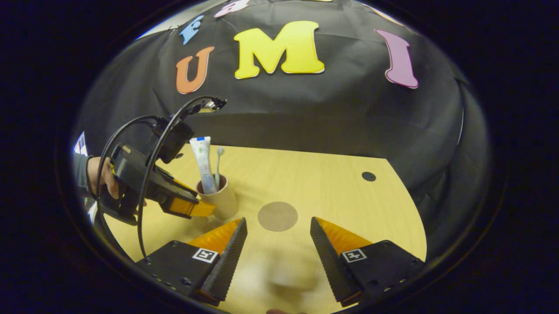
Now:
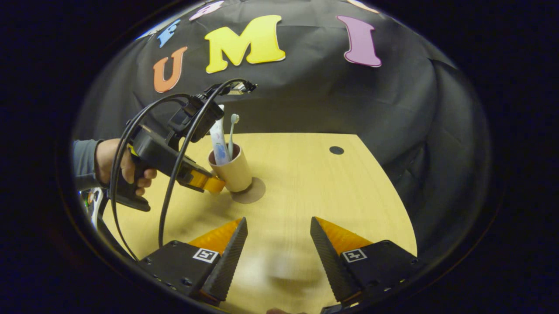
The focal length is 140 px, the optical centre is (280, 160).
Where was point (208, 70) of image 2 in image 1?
[237, 76]
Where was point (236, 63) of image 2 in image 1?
[270, 70]
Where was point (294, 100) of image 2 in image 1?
[330, 119]
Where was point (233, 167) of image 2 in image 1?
moved
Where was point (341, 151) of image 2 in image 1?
[374, 177]
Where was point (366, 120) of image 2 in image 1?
[398, 144]
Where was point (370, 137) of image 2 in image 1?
[401, 162]
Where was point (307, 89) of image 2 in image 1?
[345, 108]
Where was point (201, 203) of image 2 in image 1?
hidden
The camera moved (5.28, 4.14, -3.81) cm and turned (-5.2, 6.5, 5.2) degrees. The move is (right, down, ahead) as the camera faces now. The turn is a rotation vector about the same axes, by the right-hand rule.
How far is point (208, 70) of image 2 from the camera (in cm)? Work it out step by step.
In image 1: (237, 76)
Lens distortion: too large to triangulate
Depth by eye ≈ 40.9 cm
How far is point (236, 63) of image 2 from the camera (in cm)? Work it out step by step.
In image 1: (270, 70)
Lens distortion: too large to triangulate
Depth by eye ≈ 39.1 cm
